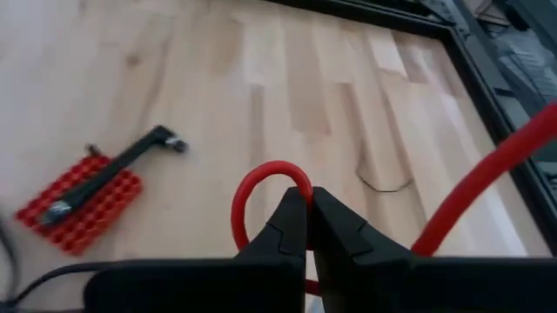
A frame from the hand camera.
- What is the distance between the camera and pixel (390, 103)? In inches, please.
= 13.7
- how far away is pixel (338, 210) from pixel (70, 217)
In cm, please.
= 18.7
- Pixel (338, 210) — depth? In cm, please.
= 8.2
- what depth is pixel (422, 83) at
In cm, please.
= 38.7
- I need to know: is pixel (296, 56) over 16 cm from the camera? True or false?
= true
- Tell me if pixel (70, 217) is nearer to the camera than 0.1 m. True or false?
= false
